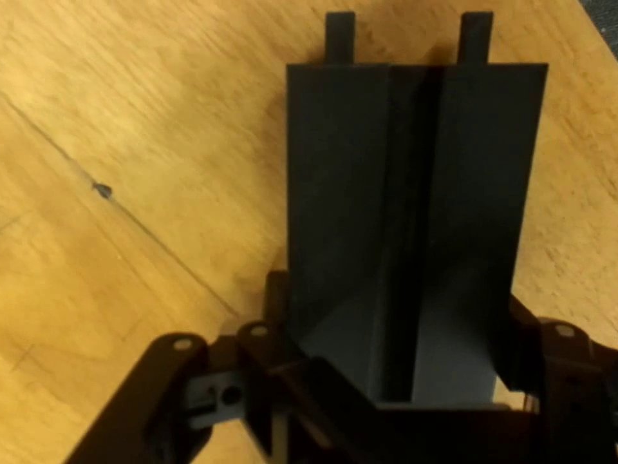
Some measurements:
Query: How distant is the long black grooved rectangular plate @ (405,218) from the surface at (333,220)? Tell me briefly.
Result: Just about 0.028 m.
Query: camera to the light-brown wooden table @ (73,309) distance pls
Tell me briefly.
Result: About 0.165 m from the camera.
Query: Estimate depth: the long black grooved rectangular plate @ (405,218). Tell me briefly.
Result: Its depth is about 0.141 m.
